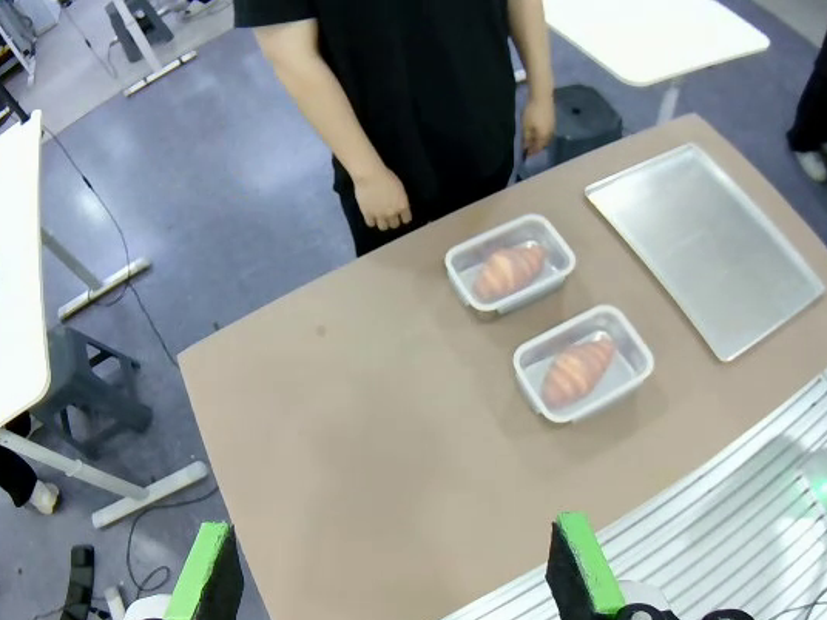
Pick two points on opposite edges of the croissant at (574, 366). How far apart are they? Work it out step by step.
Actual size: about 7.3 cm
Opposite edges: (561, 353), (595, 387)
Size in pixels = sqrt((595 - 561)^2 + (387 - 353)^2) = 48 px
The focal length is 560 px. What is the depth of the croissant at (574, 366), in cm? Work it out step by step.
Depth = focal length * actual size / size in pixels = 560 * 7.3 / 48 = 85.2 cm
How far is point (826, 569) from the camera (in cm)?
75.5
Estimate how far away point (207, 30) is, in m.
3.037
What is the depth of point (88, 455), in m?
1.922
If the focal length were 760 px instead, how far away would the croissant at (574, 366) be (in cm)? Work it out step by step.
Depth = focal length * actual size / size in pixels = 760 * 7.3 / 48 = 115.6 cm
